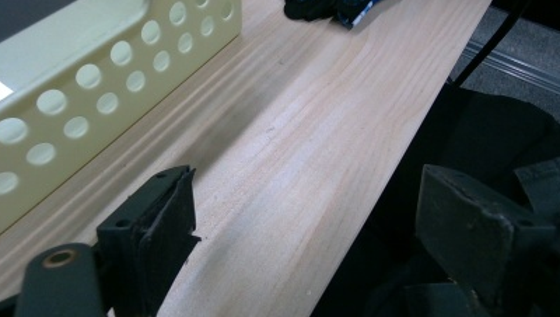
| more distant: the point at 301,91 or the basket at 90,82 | The point at 301,91 |
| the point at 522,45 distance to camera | 130.5 centimetres |
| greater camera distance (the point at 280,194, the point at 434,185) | The point at 280,194 |
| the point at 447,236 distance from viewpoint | 8.0 centimetres |
